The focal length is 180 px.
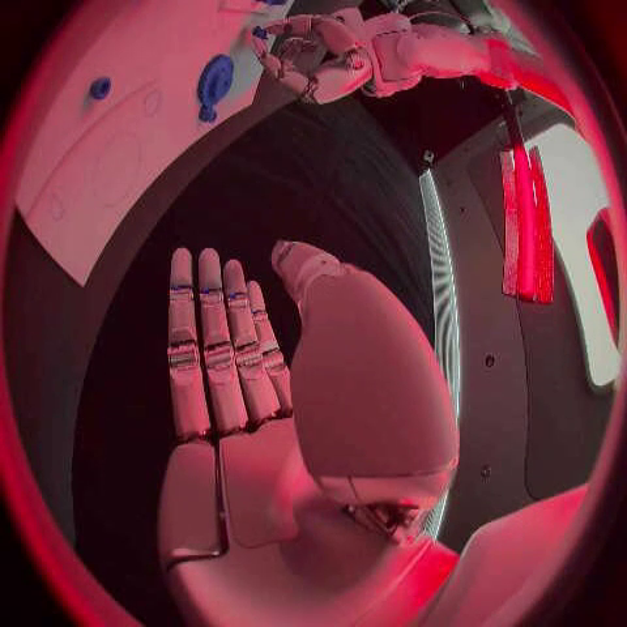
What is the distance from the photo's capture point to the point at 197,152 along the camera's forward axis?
213 millimetres

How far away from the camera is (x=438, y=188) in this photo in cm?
207.4

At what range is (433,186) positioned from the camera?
2.18 metres

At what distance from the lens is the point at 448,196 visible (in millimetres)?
1865

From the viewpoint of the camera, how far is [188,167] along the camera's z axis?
0.705 feet
